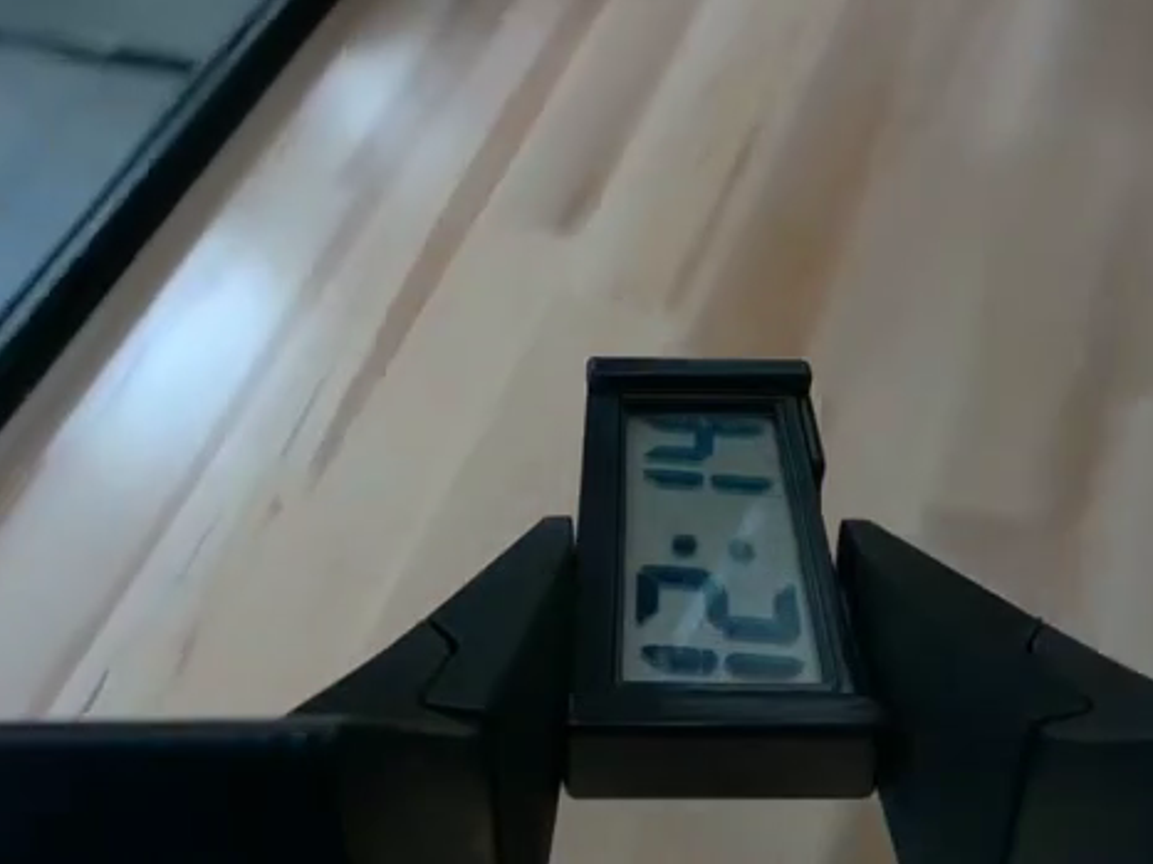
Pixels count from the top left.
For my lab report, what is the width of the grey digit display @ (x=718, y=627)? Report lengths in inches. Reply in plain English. The grey digit display @ (x=718, y=627) measures 0.8 in across.
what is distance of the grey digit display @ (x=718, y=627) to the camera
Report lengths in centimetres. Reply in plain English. Seen from the camera, the grey digit display @ (x=718, y=627) lies at a depth of 9.1 cm.
